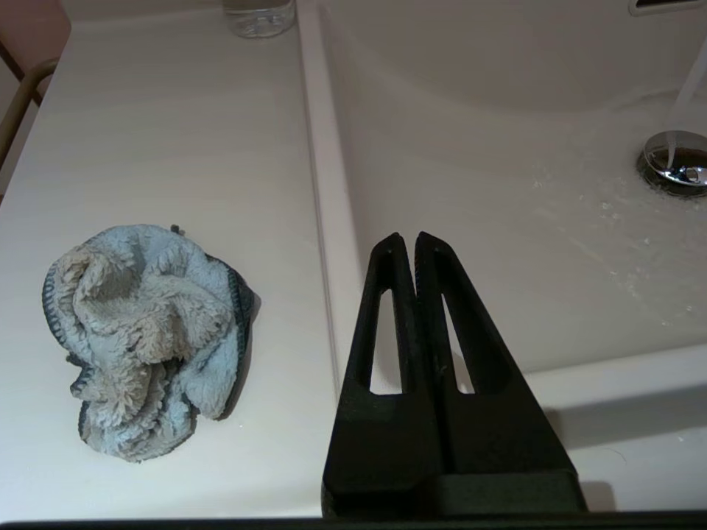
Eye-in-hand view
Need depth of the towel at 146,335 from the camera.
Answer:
roughly 21.1 cm
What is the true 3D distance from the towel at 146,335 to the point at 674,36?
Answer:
roughly 46.6 cm
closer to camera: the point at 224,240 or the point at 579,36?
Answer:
the point at 224,240
